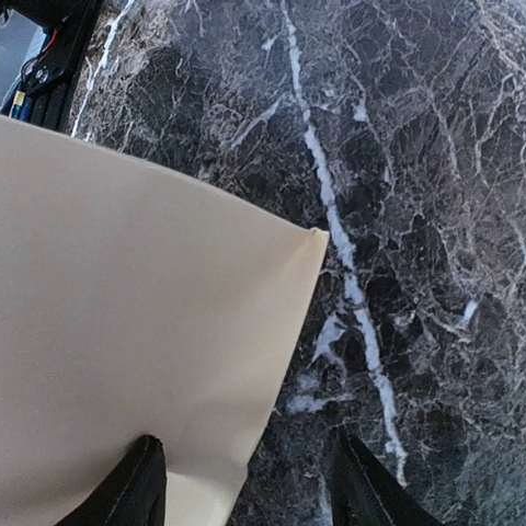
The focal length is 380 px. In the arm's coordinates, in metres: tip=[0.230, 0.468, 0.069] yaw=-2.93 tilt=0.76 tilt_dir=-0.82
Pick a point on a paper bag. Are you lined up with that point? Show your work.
Paper bag: pixel (30, 361)
Where the gripper would land if it went straight down: (310, 414)
Gap right in the picture ≈ -0.021 m
Gap up in the picture ≈ 0.027 m
Picture right, in the arm's axes = (cos(yaw), sin(yaw)) = (cos(-2.93), sin(-2.93)) = (-0.978, -0.210)
Picture up, in the arm's axes = (-sin(yaw), cos(yaw)) = (0.210, -0.978)
Move = gap right × picture right + gap up × picture up = -0.021 × (-0.978, -0.210) + 0.027 × (0.210, -0.978) = (0.026, -0.022) m
Goal = tip + move = (0.230, 0.468) + (0.026, -0.022) = (0.256, 0.446) m
Length of the move = √(0.026² + (-0.022)²) = 0.034 m
Lined up (within 0.02 m)? 0.034 ≥ 0.02, so no
